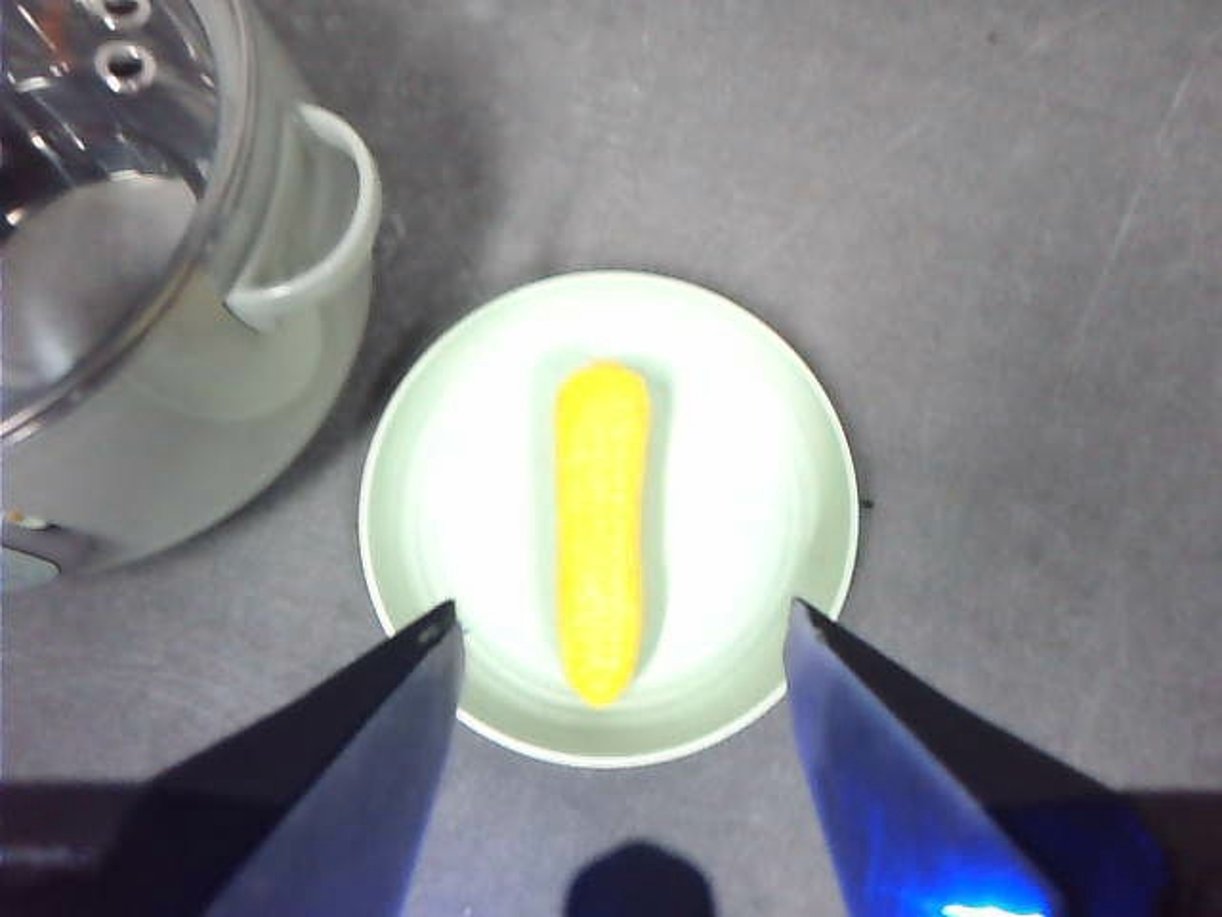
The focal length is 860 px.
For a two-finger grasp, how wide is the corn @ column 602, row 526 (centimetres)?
3.3 centimetres.
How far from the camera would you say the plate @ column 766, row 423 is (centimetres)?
37.1 centimetres.
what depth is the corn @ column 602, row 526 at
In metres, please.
0.330 metres.
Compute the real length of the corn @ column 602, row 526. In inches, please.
5.3 inches.
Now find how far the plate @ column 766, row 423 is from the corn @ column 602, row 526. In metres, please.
0.091 metres.
